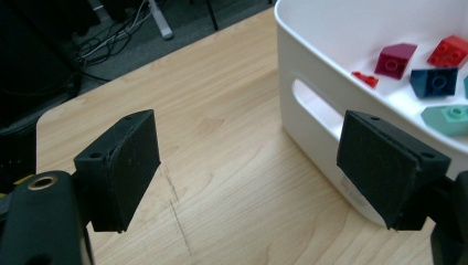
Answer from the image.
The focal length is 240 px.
Would the dark red brick at (395, 59) make it through a 2.1 centimeters-wide passage?
Nope
Please report the distance between the lens and the navy brick at (438, 82). [centimeters]
26.7 centimeters
Compute the depth of the dark red brick at (395, 59) in camera coordinates. [centimeters]
28.2 centimeters
If you measured straight from the dark red brick at (395, 59) to the teal brick at (453, 118) with a ruler, what would you get in centimeters?
9.3 centimeters
